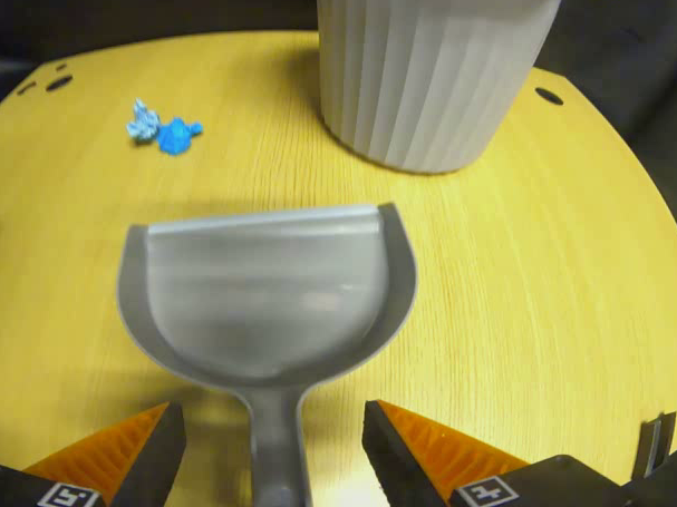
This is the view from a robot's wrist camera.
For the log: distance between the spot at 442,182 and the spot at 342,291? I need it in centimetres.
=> 15.9 cm
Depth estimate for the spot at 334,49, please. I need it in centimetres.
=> 24.3 cm
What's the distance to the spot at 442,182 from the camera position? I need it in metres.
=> 0.316 m
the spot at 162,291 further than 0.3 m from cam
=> no
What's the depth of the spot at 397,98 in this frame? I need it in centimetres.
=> 24.5 cm
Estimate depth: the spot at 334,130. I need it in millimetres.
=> 322 mm
